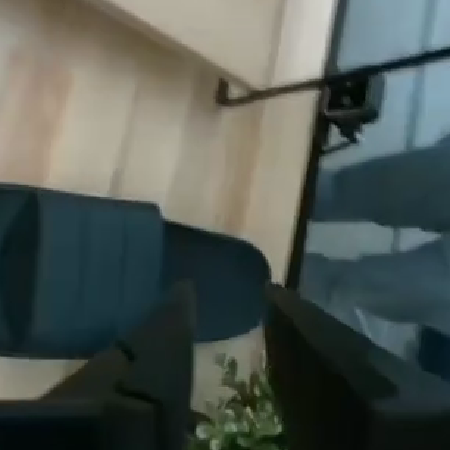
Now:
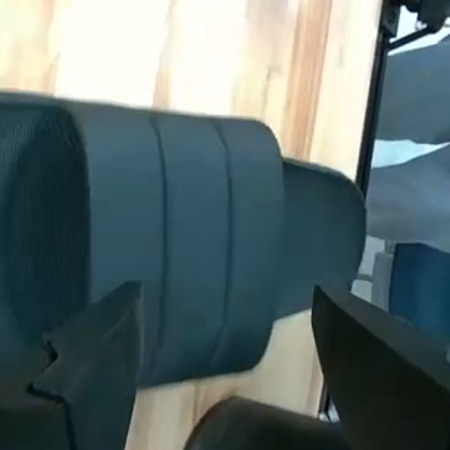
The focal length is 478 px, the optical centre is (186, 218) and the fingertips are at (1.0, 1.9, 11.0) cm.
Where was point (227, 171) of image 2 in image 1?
[123, 229]
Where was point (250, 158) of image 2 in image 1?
[138, 223]
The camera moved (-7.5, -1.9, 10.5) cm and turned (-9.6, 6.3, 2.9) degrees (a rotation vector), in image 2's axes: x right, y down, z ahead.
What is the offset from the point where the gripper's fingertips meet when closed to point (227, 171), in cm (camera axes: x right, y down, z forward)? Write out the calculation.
Match in image 1: (123, 229)
Lens distortion: small
Corrected for the turn = (123, 229) rotated by (9.6, -6.3, -2.9) degrees = (66, 152)
Shift in x = 66 - 227 = -161 px
Pixels from centre = 66 - 186 = -120 px
Depth = (focal length · move right - pixels from centre · move ahead) / shift = (478 · (-7.5) - (-120) · 10.5) / (-161) = (-3585 - (-1260)) / (-161) = -2325 / (-161) = 14.4 cm
Right of the camera = (x - centre x) · depth / focal length = (227 - 186) · 14.4 / 478 = 1.2 cm
Down from the camera = (y - centre y) · depth / focal length = (171 - 218) · 14.4 / 478 = -1.4 cm
Offset = (right, down, depth) - fingertips = (1.2, -1.4, 14.4) - (1.0, 1.9, 11.0) = (0.2, -3.3, 3.4) cm
Between the fingers? no
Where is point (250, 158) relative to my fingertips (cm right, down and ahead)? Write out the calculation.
Match in image 1: (138, 223)
Lens distortion: small
Corrected for the turn = (138, 223) rotated by (9.6, -6.3, -2.9) degrees = (81, 145)
Shift in x = 81 - 250 = -169 px
Pixels from centre = 81 - 186 = -105 px
Depth = (focal length · move right - pixels from centre · move ahead) / shift = (478 · (-7.5) - (-105) · 10.5) / (-169) = (-3585 - (-1102.5)) / (-169) = -2482.5 / (-169) = 14.7 cm
Right of the camera = (x - centre x) · depth / focal length = (250 - 186) · 14.7 / 478 = 2.0 cm
Down from the camera = (y - centre y) · depth / focal length = (158 - 218) · 14.7 / 478 = -1.8 cm
Offset = (right, down, depth) - fingertips = (2.0, -1.8, 14.7) - (1.0, 1.9, 11.0) = (1.0, -3.7, 3.7) cm
Between the fingers? no
